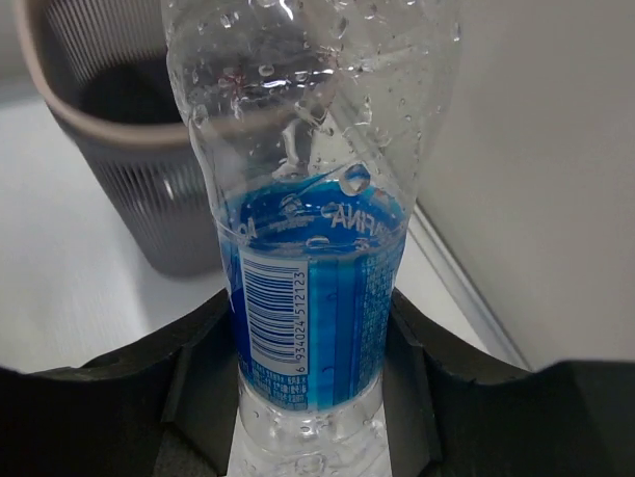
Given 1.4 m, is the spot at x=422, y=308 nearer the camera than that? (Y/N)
Y

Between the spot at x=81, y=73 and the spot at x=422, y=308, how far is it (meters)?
0.523

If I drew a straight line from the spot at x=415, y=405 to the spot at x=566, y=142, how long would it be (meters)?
0.453

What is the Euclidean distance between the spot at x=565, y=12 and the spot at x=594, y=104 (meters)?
0.094

